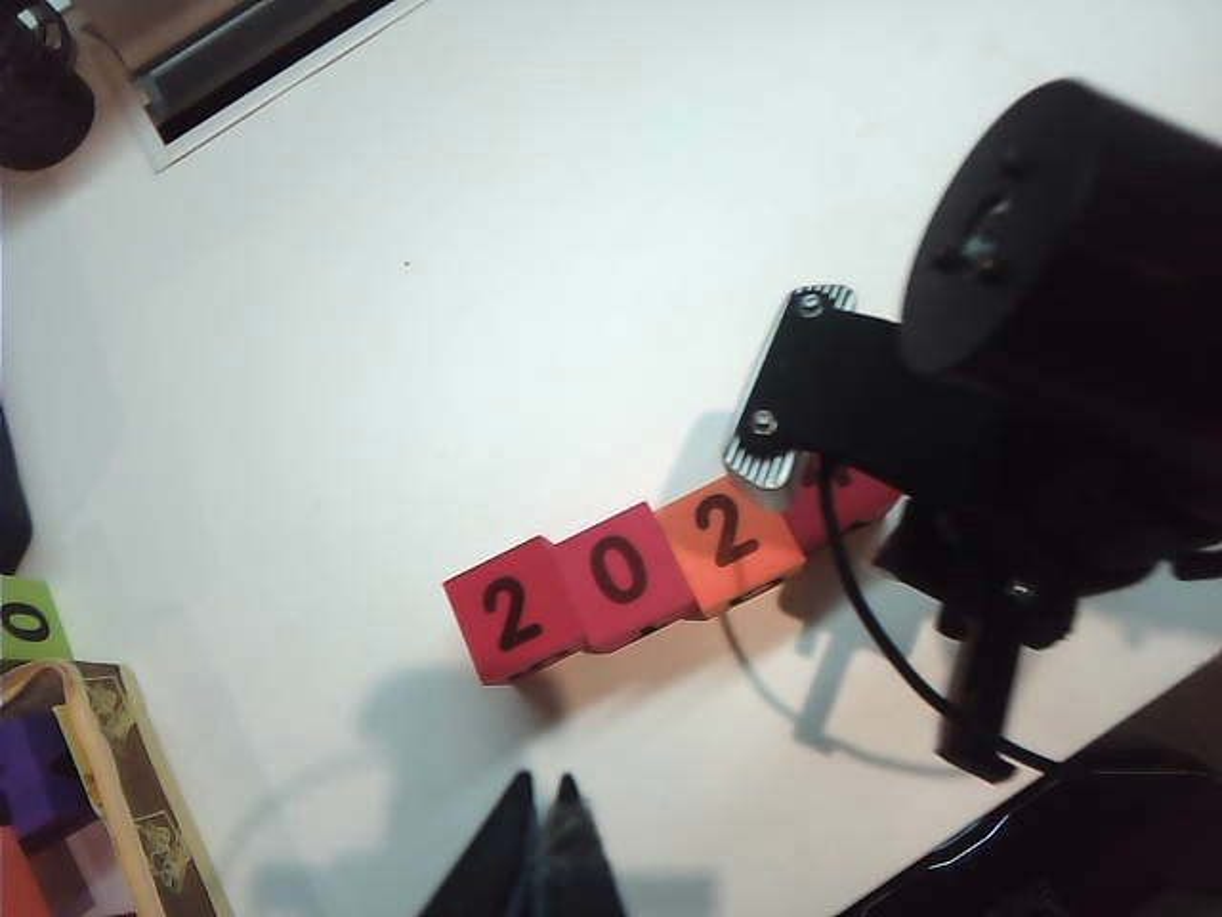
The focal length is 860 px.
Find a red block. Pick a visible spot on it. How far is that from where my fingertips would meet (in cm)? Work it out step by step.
Where the fingertips would meet: pixel (542, 808), depth ~ 9.5 cm
Red block: pixel (510, 602), depth ~ 39.3 cm
Forward = object depth - fingertip depth = 39.3 - 9.5 = 29.8 cm
Right of the fingertips ~ -4.4 cm
Down from the fingertips ~ 2.7 cm
Total distance = sqrt(forward**2 + right**2 + down**2) = sqrt(29.8**2 + (-4.4)**2 + 2.7**2) = 30.2 cm
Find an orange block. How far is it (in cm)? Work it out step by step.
Position in the image: (736, 549)
Edge pixels: (703, 488), (757, 592)
Apparent size = sqrt((757 - 703)**2 + (592 - 488)**2) = 117 px
Physical size ~ 5.2 cm
Depth = focal length * physical size / apparent size = 860 * 5.2 / 117 = 38.2 cm
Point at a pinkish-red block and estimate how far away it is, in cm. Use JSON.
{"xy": [863, 497], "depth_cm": 38.3}
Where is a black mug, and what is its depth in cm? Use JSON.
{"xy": [44, 96], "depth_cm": 53.0}
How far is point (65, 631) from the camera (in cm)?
47.5
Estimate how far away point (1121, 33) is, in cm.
47.7
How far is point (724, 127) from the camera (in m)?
0.497
